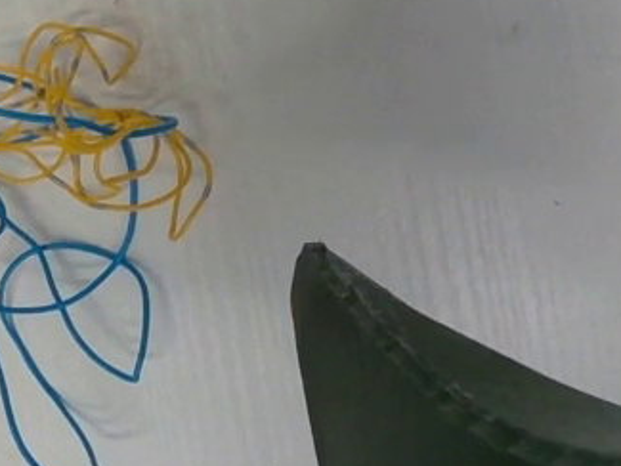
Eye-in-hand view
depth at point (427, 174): 20.6 centimeters
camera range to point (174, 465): 25.7 centimeters
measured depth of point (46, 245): 24.1 centimeters
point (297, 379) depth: 23.5 centimeters
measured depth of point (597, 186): 19.8 centimeters
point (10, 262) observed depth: 24.8 centimeters
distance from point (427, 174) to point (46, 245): 11.4 centimeters
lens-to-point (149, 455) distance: 25.9 centimeters
